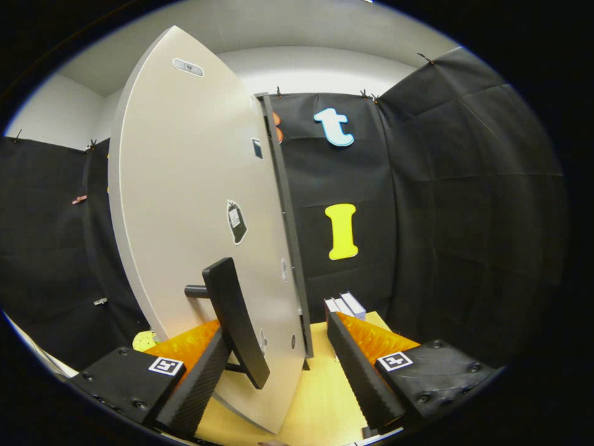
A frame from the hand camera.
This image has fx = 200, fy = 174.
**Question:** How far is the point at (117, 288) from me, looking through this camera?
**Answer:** 0.664 meters

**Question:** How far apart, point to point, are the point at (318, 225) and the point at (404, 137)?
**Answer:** 0.712 meters

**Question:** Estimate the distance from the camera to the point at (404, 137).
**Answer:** 0.869 meters

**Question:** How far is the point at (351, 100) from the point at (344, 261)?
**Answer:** 1.070 meters

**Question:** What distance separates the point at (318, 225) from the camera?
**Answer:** 0.984 meters

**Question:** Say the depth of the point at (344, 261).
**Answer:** 1.016 meters

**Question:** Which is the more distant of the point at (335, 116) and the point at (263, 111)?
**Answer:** the point at (335, 116)

